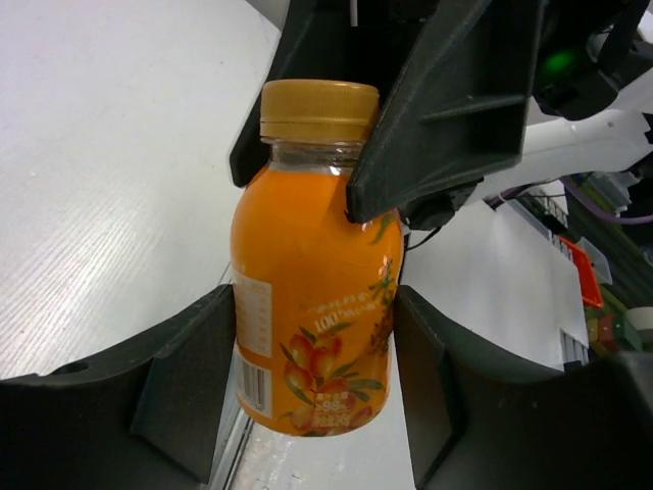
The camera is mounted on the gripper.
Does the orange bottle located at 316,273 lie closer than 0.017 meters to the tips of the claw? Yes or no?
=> No
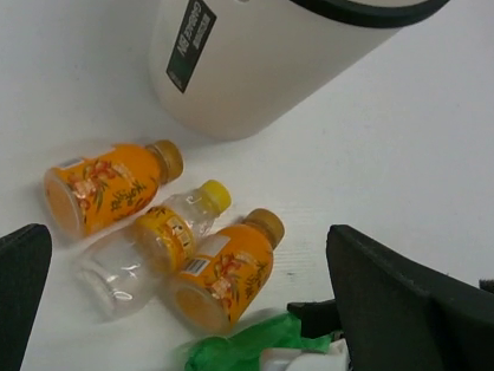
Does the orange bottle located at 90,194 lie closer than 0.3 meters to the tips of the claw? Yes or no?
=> Yes
